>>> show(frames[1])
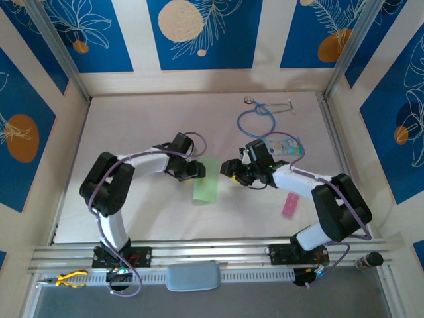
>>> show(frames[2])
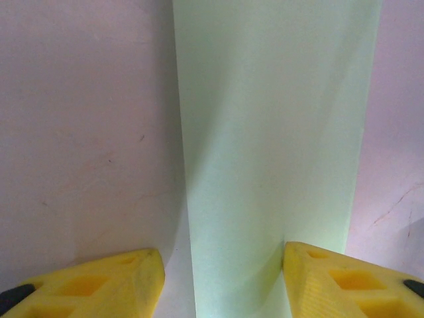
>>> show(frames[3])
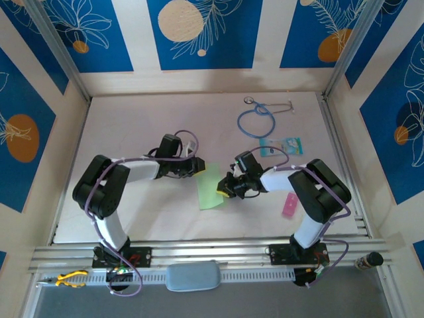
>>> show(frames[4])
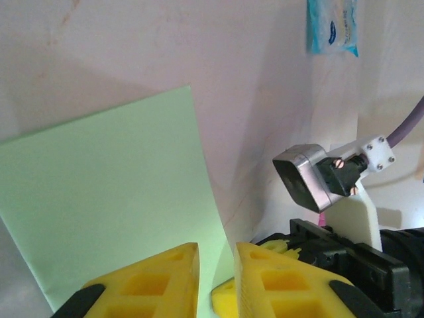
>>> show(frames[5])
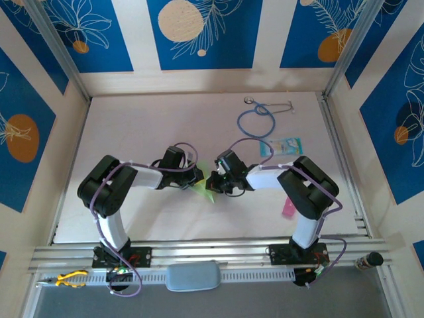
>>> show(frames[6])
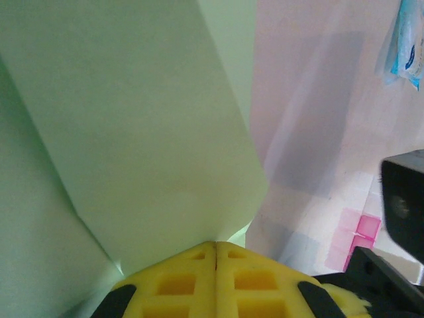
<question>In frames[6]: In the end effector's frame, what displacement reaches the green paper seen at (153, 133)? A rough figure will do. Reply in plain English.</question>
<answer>For the jaws to reach the green paper seen at (153, 133), they need to travel 16 millimeters left, 50 millimeters up and 9 millimeters back.</answer>
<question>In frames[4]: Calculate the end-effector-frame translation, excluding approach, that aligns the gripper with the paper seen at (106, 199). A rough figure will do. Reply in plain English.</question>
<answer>The lateral and vertical move bringing the gripper in line with the paper seen at (106, 199) is 46 millimeters left and 9 millimeters up.</answer>
